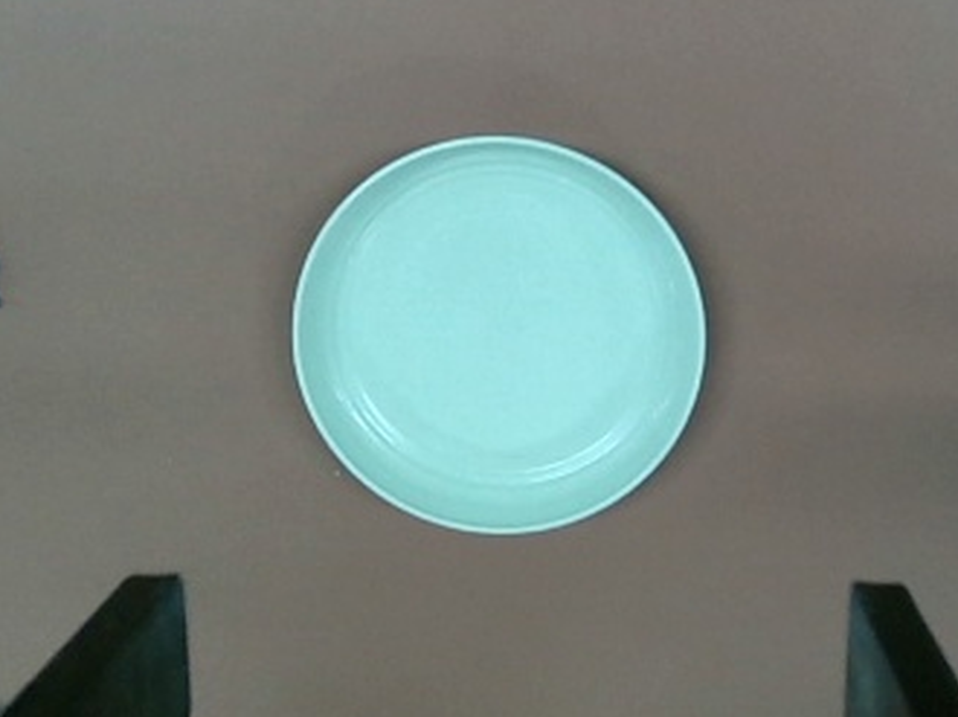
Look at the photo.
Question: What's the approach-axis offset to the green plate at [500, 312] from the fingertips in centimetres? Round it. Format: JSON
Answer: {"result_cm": 39}

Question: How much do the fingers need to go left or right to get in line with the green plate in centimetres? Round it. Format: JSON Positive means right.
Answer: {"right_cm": -4}

